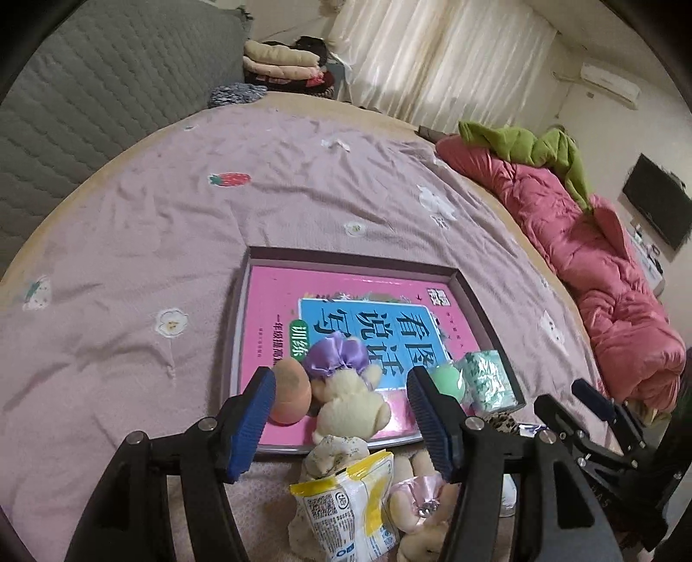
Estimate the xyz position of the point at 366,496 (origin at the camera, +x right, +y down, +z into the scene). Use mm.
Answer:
(15, 128, 140)

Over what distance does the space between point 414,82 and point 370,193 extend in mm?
2472

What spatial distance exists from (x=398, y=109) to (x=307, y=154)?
237.2 centimetres

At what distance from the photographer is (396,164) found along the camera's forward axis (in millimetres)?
654

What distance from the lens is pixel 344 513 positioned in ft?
0.423

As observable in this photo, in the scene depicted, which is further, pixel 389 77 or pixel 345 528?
pixel 389 77

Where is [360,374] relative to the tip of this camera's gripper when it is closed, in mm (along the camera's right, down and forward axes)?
(15, 25, 86)

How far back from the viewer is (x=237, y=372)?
0.217 m

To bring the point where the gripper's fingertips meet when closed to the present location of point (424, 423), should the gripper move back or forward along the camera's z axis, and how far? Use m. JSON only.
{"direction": "back", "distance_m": 0.038}

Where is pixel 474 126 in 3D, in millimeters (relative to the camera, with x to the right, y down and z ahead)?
(502, -671, 759)

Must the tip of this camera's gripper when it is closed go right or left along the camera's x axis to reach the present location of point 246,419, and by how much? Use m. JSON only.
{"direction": "left", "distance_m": 0.033}

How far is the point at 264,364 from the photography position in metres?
0.234

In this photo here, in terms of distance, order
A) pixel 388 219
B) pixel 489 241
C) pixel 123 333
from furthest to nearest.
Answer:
pixel 489 241, pixel 388 219, pixel 123 333

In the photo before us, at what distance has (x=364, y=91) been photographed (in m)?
2.000

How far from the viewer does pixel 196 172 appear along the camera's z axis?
0.397m

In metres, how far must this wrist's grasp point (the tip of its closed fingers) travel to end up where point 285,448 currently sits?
0.086

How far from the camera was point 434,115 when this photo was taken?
2154mm

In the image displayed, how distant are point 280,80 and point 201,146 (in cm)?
127.1

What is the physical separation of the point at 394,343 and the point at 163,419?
0.805ft

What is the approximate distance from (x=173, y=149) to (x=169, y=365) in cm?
50.9

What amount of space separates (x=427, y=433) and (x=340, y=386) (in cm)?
12.3

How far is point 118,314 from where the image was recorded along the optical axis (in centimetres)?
20.0

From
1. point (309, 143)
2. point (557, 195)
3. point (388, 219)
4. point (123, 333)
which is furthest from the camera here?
point (557, 195)

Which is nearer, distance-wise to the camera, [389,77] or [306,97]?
[306,97]

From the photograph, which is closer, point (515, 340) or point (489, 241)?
point (515, 340)

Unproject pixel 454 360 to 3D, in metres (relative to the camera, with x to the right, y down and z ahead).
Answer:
(0.134, 0.070, 0.294)

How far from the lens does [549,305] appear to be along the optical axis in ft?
1.487
